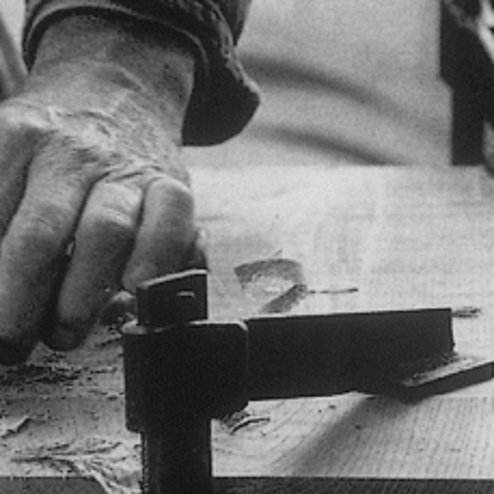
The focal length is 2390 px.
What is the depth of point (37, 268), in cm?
115.6
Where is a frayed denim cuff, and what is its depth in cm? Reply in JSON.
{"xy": [169, 11], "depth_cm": 138.9}
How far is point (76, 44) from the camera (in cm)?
137.6
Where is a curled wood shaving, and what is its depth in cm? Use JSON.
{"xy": [95, 467], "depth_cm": 102.9}
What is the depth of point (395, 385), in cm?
107.0
